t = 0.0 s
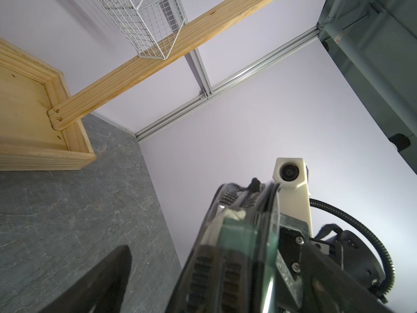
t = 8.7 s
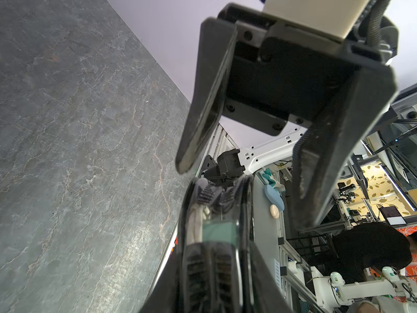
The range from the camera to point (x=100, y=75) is 42.0 centimetres.
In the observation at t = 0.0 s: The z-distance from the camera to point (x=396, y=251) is 60.0 centimetres.
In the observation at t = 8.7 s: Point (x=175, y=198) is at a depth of 44.8 centimetres.
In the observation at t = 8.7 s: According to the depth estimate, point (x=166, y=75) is 63.5 centimetres from the camera.
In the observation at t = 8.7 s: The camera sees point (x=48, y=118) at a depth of 30.7 centimetres.
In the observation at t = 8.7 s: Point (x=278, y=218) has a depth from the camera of 87.2 centimetres.
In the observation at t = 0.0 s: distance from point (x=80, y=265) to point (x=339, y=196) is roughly 81.4 centimetres
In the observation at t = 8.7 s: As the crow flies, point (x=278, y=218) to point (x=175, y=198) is 63.3 centimetres.
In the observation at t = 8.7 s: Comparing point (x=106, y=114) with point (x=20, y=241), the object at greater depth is point (x=106, y=114).
